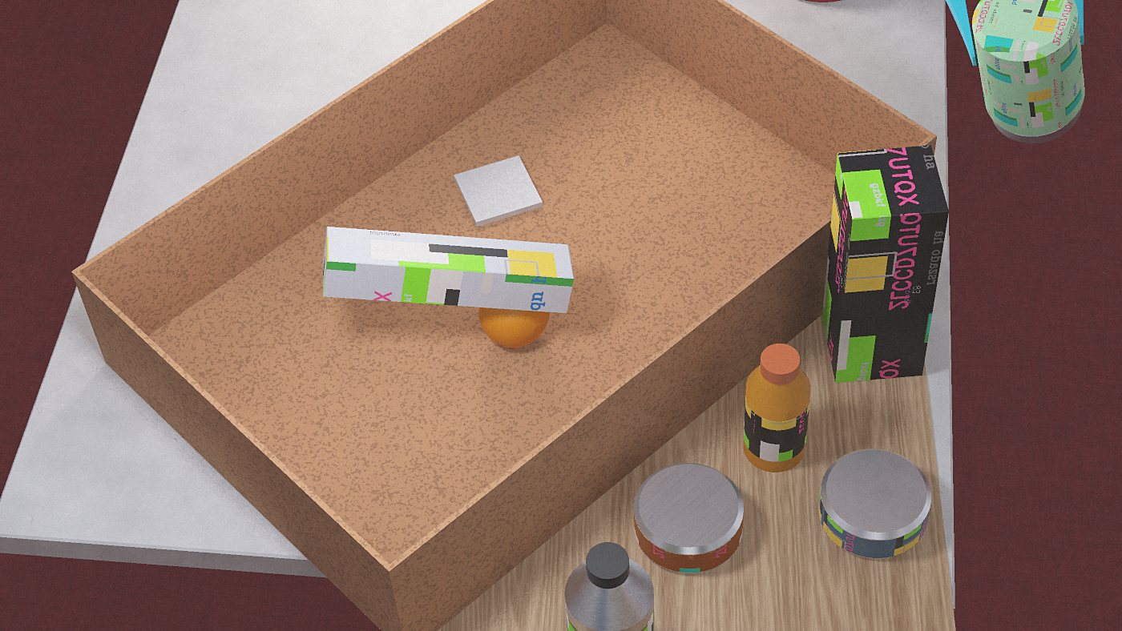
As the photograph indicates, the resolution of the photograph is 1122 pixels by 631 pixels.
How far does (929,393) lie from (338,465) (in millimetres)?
489

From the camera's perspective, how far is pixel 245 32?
6.242ft

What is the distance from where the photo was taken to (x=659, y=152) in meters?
1.765

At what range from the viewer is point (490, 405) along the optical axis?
1.589m

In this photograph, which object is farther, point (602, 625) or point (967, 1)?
point (967, 1)

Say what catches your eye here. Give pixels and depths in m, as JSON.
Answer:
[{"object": "tile", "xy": [498, 190], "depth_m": 1.735}, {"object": "bottle", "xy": [776, 411], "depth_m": 1.475}]

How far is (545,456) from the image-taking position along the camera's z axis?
4.675 feet

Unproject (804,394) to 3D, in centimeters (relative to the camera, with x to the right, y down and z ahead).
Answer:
(18.8, 6.1, 147.9)

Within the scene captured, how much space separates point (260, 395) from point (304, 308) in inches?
3.87

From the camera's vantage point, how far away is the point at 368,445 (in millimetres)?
1569

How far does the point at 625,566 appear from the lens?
132.3 cm

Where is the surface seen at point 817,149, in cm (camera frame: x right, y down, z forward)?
(23.2, -15.1, 173.4)

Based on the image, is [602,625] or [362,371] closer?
[602,625]

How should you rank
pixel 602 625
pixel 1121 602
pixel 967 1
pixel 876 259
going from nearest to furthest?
pixel 602 625
pixel 876 259
pixel 1121 602
pixel 967 1

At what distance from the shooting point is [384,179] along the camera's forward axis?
1759mm

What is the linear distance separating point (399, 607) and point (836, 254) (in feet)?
1.465

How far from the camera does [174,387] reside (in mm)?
1514

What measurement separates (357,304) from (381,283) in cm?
13.7
